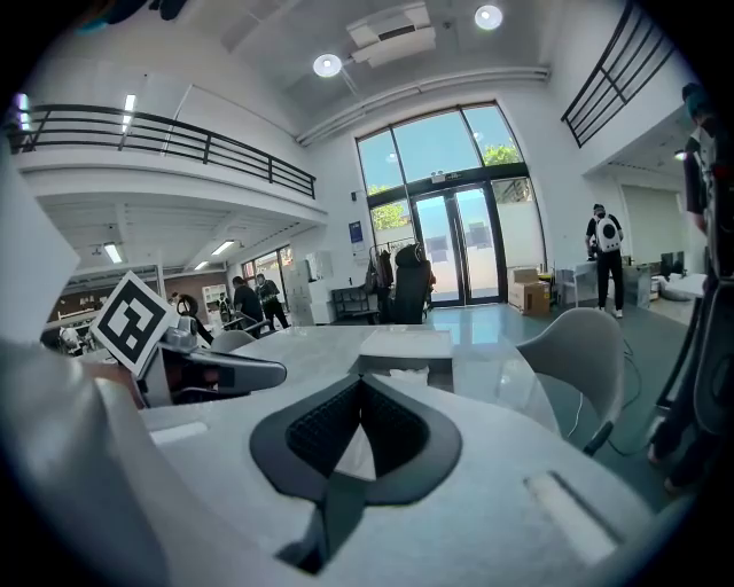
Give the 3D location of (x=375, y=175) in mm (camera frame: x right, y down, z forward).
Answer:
(236, -2703, 3608)

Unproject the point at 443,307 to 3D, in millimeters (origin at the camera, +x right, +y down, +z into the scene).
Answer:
(1651, 352, 3481)

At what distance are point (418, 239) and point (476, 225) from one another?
4.027 feet

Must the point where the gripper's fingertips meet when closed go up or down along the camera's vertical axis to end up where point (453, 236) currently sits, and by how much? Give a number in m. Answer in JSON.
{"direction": "up", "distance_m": 1.162}

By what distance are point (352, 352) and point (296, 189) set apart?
413.4 centimetres

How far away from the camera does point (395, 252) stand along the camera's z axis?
134.41 inches

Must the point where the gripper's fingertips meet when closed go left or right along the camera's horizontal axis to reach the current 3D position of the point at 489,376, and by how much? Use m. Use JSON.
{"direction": "right", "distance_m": 0.298}

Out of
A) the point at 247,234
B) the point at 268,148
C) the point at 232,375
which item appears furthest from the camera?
the point at 247,234

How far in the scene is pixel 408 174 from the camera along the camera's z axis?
330.1 cm

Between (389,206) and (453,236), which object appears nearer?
(453,236)

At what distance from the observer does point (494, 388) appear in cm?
29.1

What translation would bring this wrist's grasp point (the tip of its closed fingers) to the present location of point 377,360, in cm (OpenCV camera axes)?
(3.9, 12.8, 32.5)

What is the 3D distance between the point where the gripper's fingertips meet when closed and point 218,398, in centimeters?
13.6

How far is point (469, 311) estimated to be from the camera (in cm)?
295.3

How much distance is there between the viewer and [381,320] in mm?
3311

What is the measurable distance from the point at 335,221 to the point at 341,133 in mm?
2456

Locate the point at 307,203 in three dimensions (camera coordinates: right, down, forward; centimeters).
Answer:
(-128.2, -195.9, 350.8)

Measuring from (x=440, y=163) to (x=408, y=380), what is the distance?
417.4 centimetres

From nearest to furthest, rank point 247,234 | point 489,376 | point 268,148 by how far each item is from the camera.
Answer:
point 489,376 → point 268,148 → point 247,234

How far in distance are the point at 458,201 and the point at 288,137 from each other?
4354mm

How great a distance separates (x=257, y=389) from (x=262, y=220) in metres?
4.39

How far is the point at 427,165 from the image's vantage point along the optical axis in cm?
310.4

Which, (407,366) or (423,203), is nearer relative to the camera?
(407,366)

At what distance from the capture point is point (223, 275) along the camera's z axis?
533.6 centimetres

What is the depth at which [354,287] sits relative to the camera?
12.290 ft

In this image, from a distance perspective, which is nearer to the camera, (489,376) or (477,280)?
(489,376)

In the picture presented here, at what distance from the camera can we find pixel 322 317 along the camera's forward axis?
3.81m
